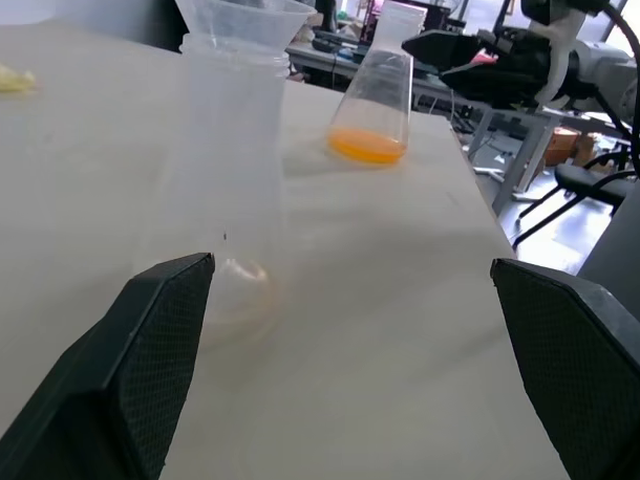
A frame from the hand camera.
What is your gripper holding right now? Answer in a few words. Nothing, it's empty
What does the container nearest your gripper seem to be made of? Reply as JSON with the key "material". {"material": "clear plastic"}
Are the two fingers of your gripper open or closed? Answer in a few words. Open, spread apart
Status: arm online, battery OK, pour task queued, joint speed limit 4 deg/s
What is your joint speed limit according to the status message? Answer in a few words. 4 deg/s
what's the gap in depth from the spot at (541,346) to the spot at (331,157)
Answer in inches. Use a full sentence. Subtracting the depth of the spot at (541,346) from that of the spot at (331,157) gives 15.7in.
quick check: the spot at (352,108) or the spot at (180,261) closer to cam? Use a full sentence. The nearer to the camera, of the spot at (352,108) and the spot at (180,261), is the spot at (180,261).
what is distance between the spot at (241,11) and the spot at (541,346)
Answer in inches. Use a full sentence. In the real scene, the spot at (241,11) and the spot at (541,346) are separated by 5.1in, point to point.
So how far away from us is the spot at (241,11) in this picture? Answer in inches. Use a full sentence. Seen from the camera, the spot at (241,11) lies at a depth of 5.3in.
